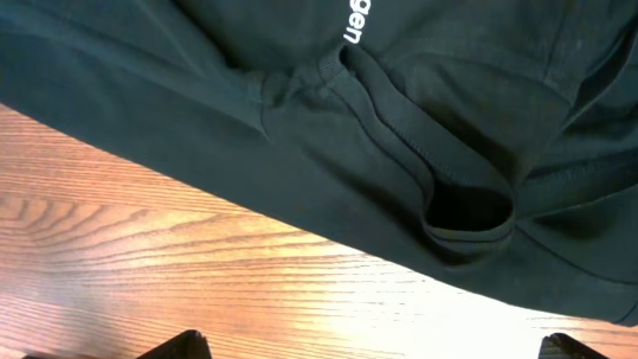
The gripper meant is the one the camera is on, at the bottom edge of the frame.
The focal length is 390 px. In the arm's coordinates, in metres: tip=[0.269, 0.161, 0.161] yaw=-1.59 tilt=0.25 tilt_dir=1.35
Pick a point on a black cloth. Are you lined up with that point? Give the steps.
Black cloth: pixel (438, 141)
Going straight down, the gripper lands at: (432, 187)
Error right in the picture ≈ 0.002 m
Error up in the picture ≈ 0.026 m
Picture right, in the arm's axes = (cos(yaw), sin(yaw)) = (cos(-1.59), sin(-1.59)) = (-0.019, -1.000)
Picture up, in the arm's axes = (-sin(yaw), cos(yaw)) = (1.000, -0.019)
Move = error right * picture right + error up * picture up = 0.002 * (-0.019, -1.000) + 0.026 * (1.000, -0.019) = (0.026, -0.002) m
New position = tip + move = (0.269, 0.161) + (0.026, -0.002) = (0.295, 0.159) m
Length of the move = sqrt(0.026^2 + (-0.002)^2) = 0.026 m
Lined up (within 0.02 m)? 0.026 >= 0.02, so no
